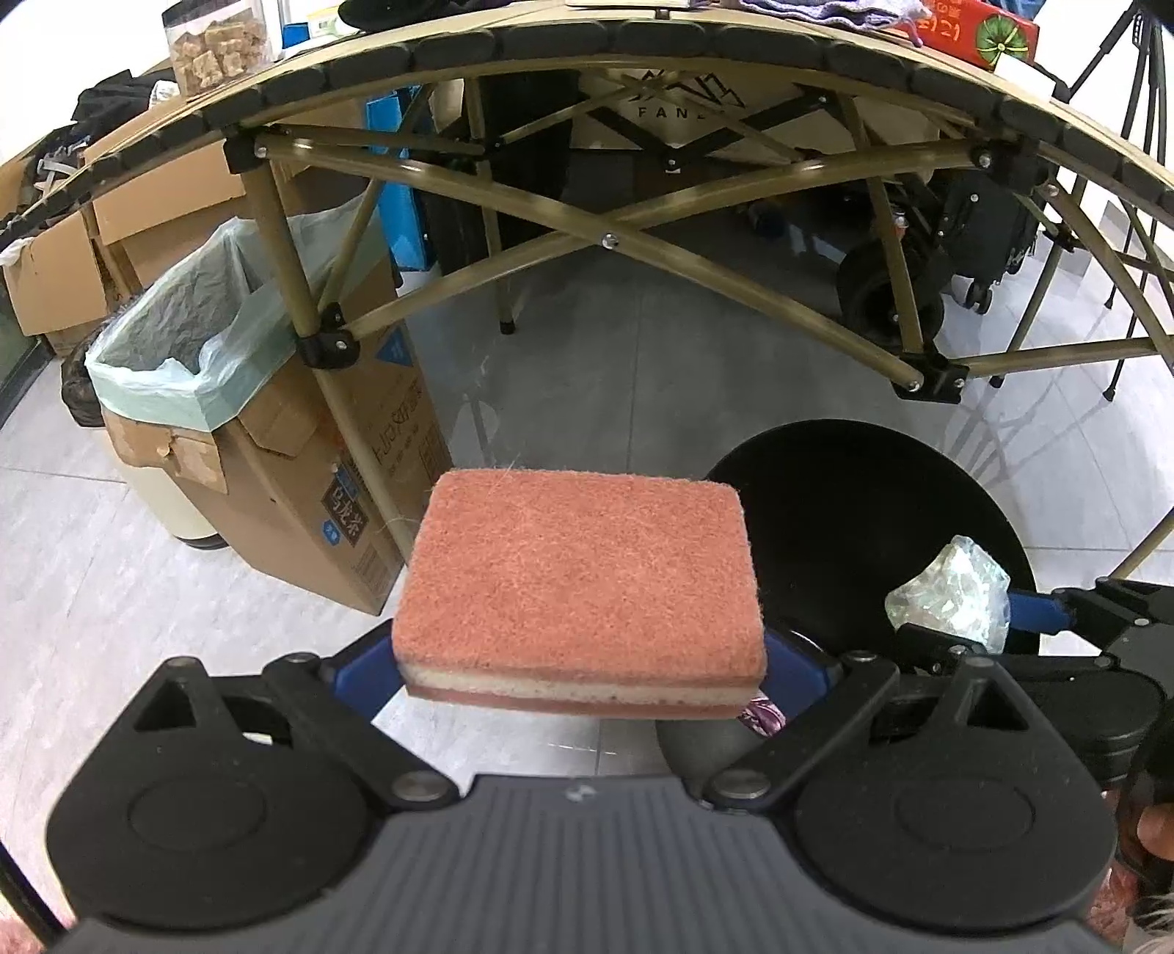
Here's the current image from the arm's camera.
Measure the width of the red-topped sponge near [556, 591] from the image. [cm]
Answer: The red-topped sponge near [556, 591] is roughly 9.1 cm across.
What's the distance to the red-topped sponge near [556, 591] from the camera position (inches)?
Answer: The red-topped sponge near [556, 591] is at a depth of 5.4 in.
